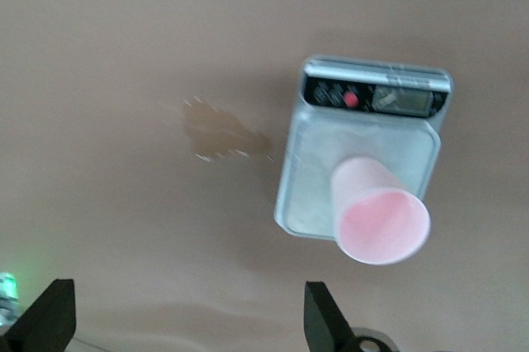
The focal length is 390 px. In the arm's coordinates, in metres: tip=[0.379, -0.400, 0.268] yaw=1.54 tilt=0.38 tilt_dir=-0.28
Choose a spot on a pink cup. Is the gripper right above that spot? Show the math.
Pink cup: pixel (385, 239)
Where the gripper would land: (230, 85)
Error right in the picture ≈ 0.145 m
Error up in the picture ≈ -0.105 m
Picture right, in the arm's axes = (cos(yaw), sin(yaw)) = (cos(1.54), sin(1.54)) = (0.031, 1.000)
Picture up, in the arm's axes = (-sin(yaw), cos(yaw)) = (-1.000, 0.031)
Move = error right × picture right + error up × picture up = 0.145 × (0.031, 1.000) + (-0.105) × (-1.000, 0.031) = (0.109, 0.142) m
New position = tip + move = (0.379, -0.400) + (0.109, 0.142) = (0.488, -0.258) m
Length of the move = √(0.109² + 0.142²) = 0.179 m
Lined up (within 0.02 m)? 0.179 ≥ 0.02, so no
